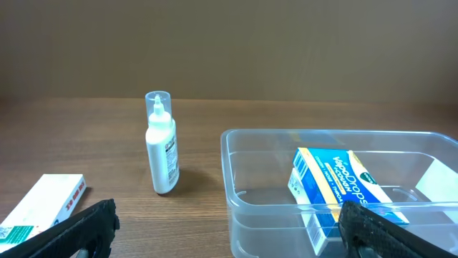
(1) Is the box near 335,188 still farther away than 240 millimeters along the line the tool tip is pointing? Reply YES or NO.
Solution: NO
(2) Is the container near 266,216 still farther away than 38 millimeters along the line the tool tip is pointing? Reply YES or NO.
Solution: YES
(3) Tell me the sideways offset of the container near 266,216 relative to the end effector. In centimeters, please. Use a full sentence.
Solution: Compared with the fingertips, the container near 266,216 sits off to the side by 3.3 centimeters to the right.
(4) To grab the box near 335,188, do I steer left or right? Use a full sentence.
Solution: To grasp the box near 335,188, the jaws have to slide right.
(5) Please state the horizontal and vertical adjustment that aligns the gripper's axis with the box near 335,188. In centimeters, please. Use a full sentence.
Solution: The sideways and vertical offset from the gripper's axis to the box near 335,188 is 11.5 centimeters to the right and 9.4 centimeters down.
